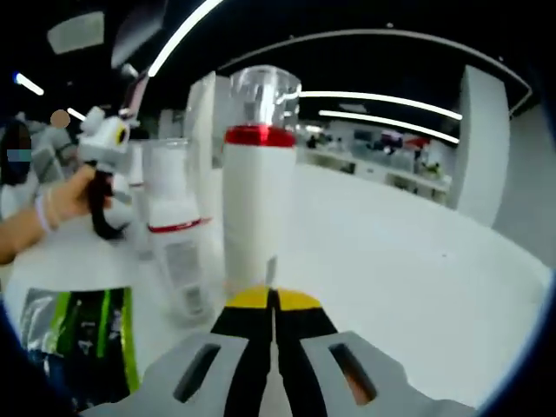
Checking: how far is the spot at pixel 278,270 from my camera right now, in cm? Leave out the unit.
17.9
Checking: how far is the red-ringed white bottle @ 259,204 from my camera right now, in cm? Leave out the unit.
9.2
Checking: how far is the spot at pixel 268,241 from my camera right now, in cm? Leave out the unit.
10.0
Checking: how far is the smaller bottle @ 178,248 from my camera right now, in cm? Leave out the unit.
7.9
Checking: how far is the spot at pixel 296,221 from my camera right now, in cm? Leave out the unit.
29.3
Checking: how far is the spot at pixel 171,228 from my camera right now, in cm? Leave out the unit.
7.4
